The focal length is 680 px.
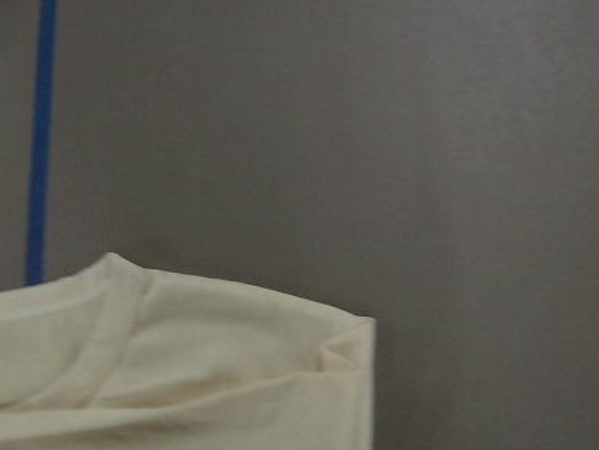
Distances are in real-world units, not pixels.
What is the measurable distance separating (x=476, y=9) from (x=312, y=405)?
0.753 ft

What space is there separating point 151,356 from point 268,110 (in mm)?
143

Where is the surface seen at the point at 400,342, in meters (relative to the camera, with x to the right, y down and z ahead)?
(0.051, 0.059, 0.341)

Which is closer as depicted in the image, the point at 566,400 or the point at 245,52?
the point at 566,400

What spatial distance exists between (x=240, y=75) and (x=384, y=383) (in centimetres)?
18.3

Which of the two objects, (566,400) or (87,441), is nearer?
(566,400)

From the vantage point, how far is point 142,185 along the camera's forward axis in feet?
1.229

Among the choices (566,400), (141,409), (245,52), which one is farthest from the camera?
(245,52)

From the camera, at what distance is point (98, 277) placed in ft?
1.207

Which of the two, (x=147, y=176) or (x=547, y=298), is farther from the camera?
(x=147, y=176)

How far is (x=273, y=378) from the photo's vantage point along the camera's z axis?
34.6cm

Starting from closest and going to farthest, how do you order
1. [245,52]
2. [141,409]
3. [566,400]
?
[566,400] → [141,409] → [245,52]

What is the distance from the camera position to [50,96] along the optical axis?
15.41 inches

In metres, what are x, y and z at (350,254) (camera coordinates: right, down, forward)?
(0.027, 0.015, 0.353)

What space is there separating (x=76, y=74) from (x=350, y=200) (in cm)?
17.3

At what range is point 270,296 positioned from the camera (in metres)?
0.353

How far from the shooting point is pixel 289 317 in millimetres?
350

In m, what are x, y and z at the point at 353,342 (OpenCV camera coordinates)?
(0.027, 0.059, 0.343)

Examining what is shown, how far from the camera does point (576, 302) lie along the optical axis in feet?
1.090

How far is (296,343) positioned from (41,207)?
0.520 feet

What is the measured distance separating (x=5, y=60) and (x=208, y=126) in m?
0.128

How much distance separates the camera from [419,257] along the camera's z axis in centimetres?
34.7

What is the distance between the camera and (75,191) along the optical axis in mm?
379
